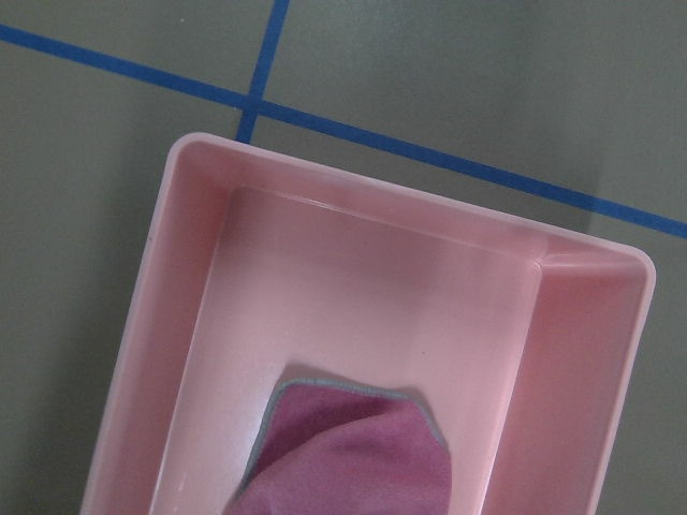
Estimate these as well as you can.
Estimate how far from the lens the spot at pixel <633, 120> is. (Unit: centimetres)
Depth: 34 centimetres.
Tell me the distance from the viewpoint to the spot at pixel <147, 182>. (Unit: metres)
Estimated at 0.33 metres.
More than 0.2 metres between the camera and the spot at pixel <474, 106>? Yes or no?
Yes.
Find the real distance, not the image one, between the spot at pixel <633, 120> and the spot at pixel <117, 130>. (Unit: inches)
Best guess: 14 inches.
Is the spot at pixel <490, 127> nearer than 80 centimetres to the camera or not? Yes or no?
Yes.
